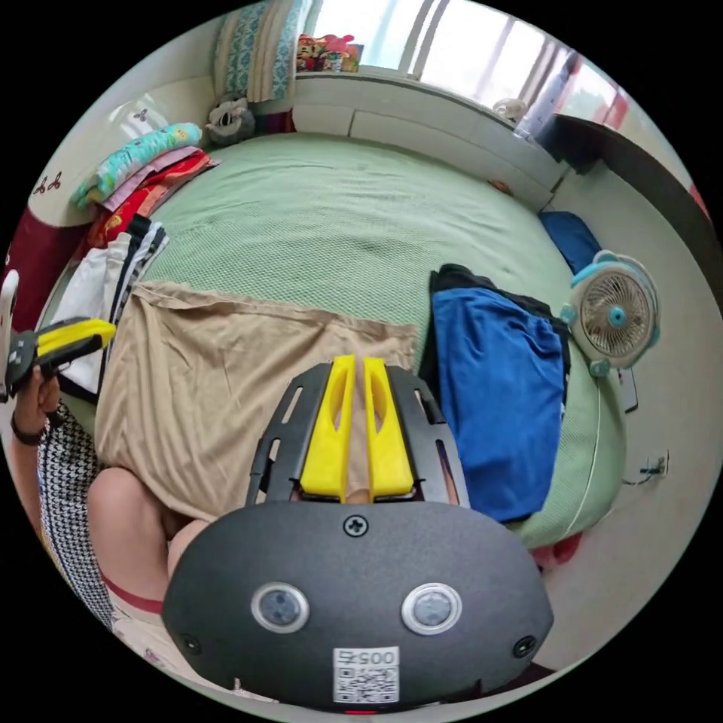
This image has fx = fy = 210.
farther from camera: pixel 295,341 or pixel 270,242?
Looks like pixel 270,242.
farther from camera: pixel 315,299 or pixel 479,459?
Looks like pixel 315,299.
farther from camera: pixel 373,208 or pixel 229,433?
Looks like pixel 373,208.
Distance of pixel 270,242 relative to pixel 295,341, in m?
Around 0.248 meters.
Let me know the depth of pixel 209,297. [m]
Roughly 0.293 meters.
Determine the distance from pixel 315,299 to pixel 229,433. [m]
Roughly 0.240 meters.
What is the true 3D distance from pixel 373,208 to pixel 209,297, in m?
It's about 0.446 meters.
